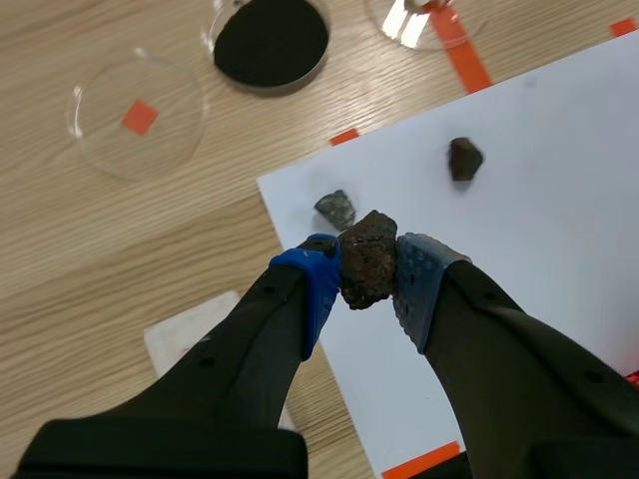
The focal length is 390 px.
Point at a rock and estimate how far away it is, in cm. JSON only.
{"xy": [369, 253], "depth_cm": 13.9}
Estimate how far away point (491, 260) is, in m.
0.253
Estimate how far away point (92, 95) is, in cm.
27.0
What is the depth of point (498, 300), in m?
0.100
